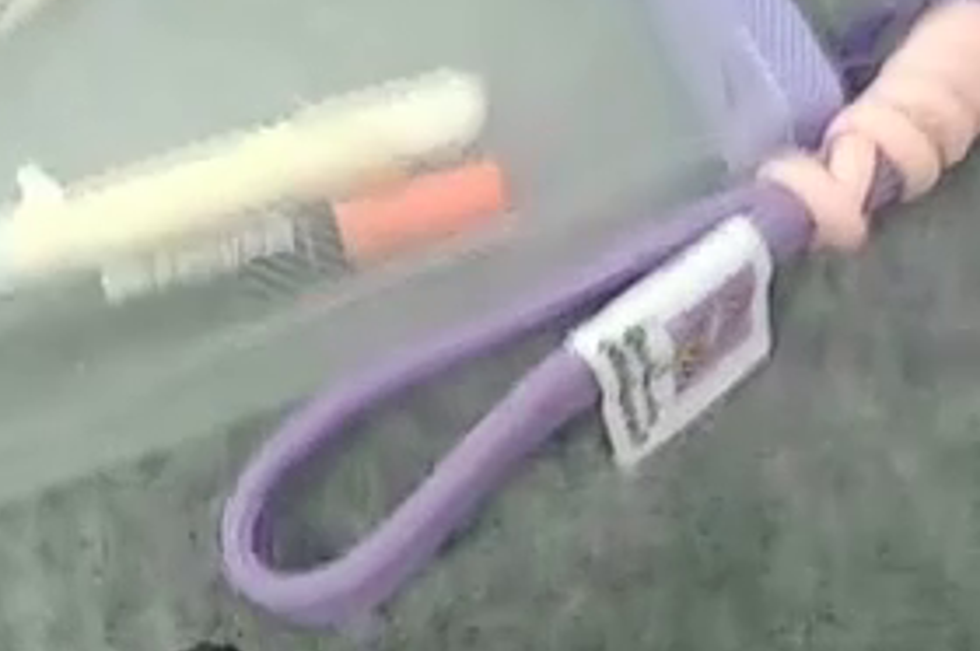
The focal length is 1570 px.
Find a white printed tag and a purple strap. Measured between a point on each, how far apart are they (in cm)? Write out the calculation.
White printed tag: pixel (680, 337), depth ≈ 21.2 cm
Purple strap: pixel (323, 596), depth ≈ 21.3 cm
Offset across the image ≈ 5.9 cm
Depth offset = 21.3 − 21.2 = 0.1 cm
Total distance = √(offset across the image² + depth offset²) = √(5.9² + 0.1²) = 5.9 cm
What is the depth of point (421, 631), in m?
0.21
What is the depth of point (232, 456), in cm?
22.4
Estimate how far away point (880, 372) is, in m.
0.23
